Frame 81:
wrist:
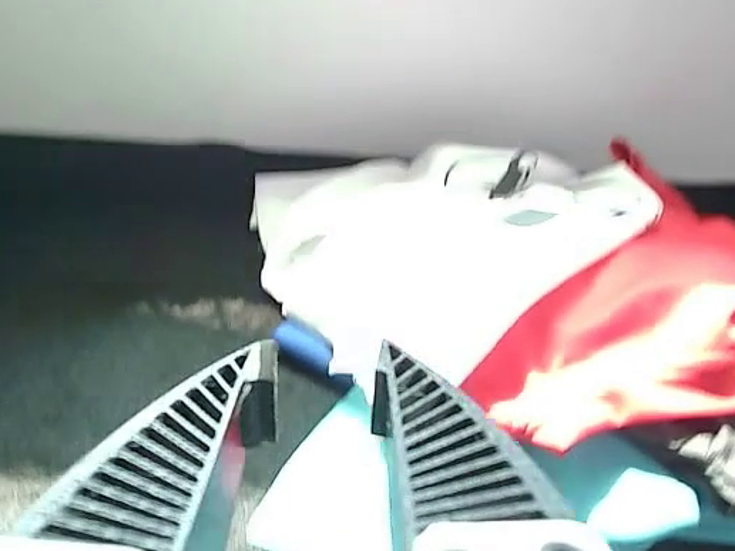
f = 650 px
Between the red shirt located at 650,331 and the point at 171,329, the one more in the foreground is the red shirt located at 650,331.
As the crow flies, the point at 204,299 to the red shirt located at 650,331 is 9 inches.
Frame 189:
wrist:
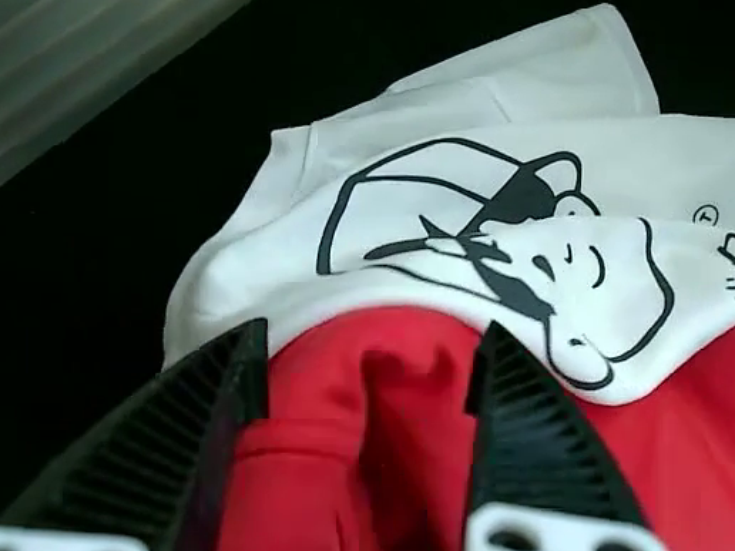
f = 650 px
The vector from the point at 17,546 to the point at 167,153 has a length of 12 inches.
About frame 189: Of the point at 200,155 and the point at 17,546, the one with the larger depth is the point at 200,155.
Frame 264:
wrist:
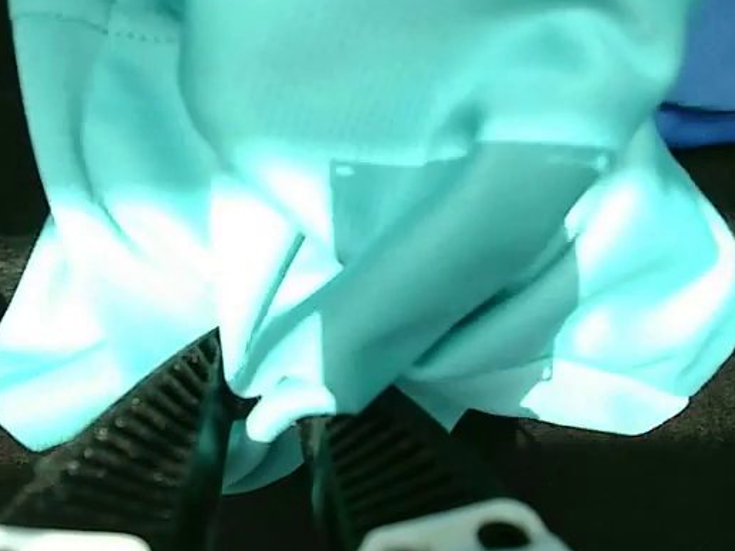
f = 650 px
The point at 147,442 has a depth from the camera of 4 inches.
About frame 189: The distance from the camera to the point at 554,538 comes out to 3 inches.
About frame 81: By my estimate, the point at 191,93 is 20 inches from the camera.
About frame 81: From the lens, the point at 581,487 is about 11 inches away.
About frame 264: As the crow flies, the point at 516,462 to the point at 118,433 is 6 inches.
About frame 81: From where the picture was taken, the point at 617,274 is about 12 inches away.
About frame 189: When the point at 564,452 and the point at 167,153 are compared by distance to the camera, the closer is the point at 564,452.
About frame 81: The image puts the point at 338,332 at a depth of 13 inches.
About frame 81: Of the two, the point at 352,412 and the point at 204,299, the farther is the point at 204,299.
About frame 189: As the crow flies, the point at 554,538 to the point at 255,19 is 14 inches.
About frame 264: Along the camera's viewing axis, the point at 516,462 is 8 inches out.
